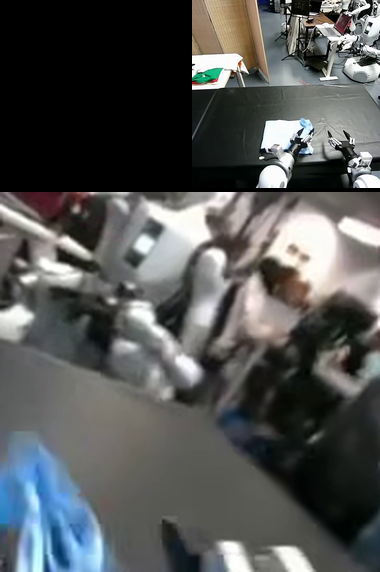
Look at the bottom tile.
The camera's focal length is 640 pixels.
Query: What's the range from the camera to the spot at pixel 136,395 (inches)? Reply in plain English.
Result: Relative to the camera, the spot at pixel 136,395 sits at a depth of 30.8 in.
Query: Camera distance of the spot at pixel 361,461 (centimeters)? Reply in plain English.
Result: The estimated depth of the spot at pixel 361,461 from the camera is 170.7 cm.
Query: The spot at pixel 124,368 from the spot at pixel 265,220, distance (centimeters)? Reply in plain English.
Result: Measured point to point, the spot at pixel 124,368 and the spot at pixel 265,220 are 96.9 cm apart.
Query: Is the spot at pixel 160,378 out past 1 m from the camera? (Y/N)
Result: Y.
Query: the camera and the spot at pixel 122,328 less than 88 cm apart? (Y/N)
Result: N.
